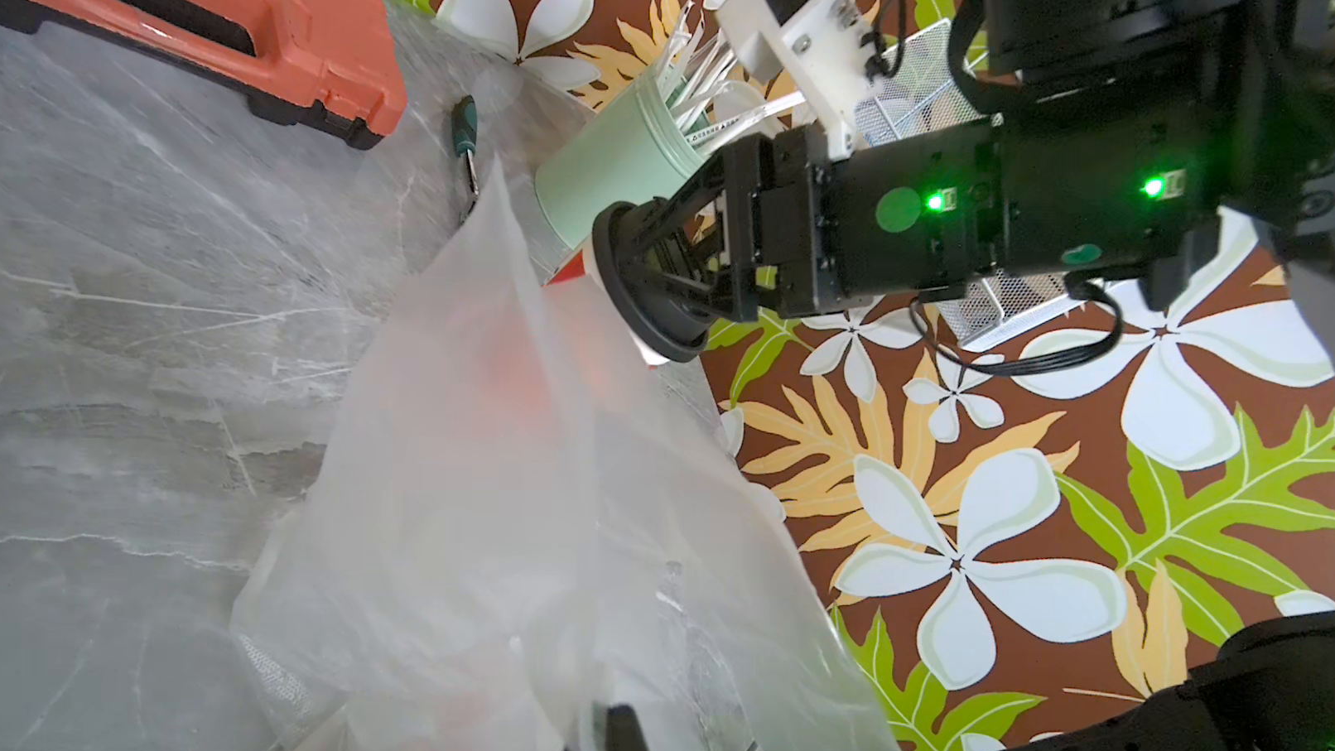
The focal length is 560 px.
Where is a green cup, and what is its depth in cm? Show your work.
Location: (629, 159)
Opposite edges: (552, 228), (671, 120)
Apparent size = sqrt((671 - 552)^2 + (228 - 120)^2) = 161 px
Real size: about 15.1 cm
Distance = focal length * real size / apparent size = 560 * 15.1 / 161 = 52.5 cm
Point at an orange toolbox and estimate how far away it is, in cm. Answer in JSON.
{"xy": [265, 7], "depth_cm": 32.5}
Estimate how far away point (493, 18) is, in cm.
59.5
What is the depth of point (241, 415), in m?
0.292
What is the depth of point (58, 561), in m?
0.223
